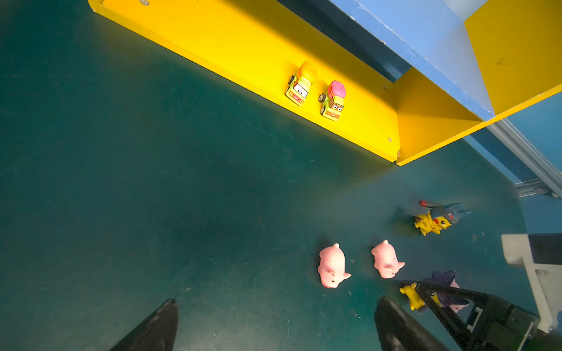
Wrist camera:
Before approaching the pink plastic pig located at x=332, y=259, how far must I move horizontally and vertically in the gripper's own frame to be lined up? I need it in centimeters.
It's 6.6 centimeters to the right and 8.7 centimeters down.
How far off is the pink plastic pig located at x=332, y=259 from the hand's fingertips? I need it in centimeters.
15.8 centimeters.
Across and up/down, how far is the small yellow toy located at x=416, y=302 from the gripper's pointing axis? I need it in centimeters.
Aligning the claw with the small yellow toy located at x=416, y=302 in the tool frame takes 19.7 centimeters to the right and 16.9 centimeters down.
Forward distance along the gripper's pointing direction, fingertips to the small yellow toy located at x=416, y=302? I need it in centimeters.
11.9 centimeters forward.
